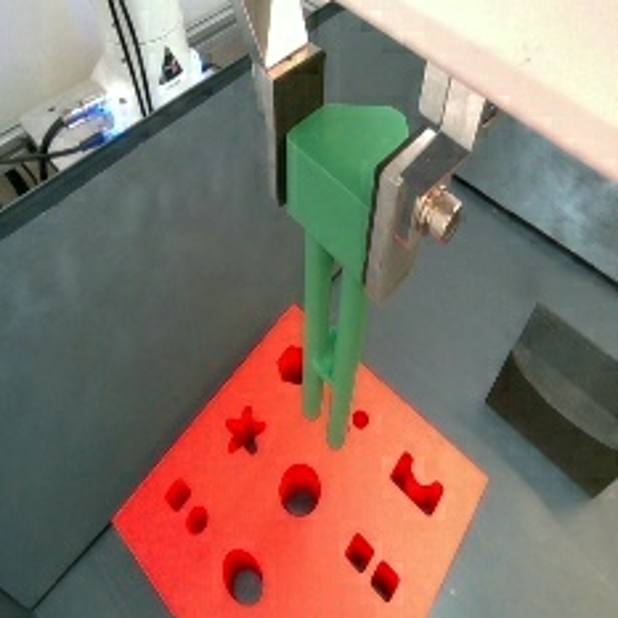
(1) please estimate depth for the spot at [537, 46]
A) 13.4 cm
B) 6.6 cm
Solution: B
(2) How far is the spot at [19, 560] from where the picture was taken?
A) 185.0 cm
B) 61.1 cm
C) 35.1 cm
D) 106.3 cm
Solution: C
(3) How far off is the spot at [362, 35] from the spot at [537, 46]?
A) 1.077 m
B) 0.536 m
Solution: B
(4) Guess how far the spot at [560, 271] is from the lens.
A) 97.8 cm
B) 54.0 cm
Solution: B
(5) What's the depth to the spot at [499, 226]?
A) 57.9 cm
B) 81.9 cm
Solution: A
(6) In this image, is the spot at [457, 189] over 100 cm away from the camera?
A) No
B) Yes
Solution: A
